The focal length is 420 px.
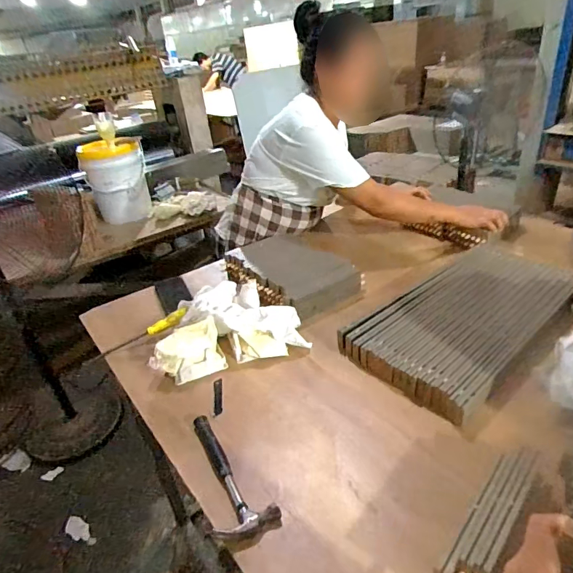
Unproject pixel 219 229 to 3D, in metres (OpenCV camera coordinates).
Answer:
(-0.213, -0.181, 1.337)

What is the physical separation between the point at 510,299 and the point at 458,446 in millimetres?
370

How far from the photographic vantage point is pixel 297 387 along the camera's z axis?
0.807 m

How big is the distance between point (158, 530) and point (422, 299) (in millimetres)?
1176

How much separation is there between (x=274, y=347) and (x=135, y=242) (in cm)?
155.8

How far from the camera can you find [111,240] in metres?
2.103

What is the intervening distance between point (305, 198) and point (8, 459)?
153.6 cm

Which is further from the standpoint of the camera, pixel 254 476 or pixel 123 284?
pixel 123 284

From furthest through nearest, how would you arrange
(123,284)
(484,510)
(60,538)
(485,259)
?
1. (123,284)
2. (60,538)
3. (485,259)
4. (484,510)

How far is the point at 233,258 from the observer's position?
1152 millimetres

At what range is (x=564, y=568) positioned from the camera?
310mm

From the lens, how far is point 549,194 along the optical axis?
96.70 inches

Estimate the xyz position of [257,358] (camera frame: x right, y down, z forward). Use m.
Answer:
(-0.062, 0.153, 0.891)

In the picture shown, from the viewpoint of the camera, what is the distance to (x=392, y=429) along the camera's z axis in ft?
2.349

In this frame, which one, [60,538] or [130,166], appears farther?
[130,166]

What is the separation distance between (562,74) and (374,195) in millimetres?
1719

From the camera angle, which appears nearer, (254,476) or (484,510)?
(484,510)

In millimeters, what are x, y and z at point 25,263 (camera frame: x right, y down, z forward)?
(-1064, -93, 1724)

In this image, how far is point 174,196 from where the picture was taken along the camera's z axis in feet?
8.334

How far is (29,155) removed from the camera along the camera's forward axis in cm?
242.8

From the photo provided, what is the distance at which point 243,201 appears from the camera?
1278 millimetres

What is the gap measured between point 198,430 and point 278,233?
0.706 m

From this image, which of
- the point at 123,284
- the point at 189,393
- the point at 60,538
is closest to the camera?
the point at 189,393
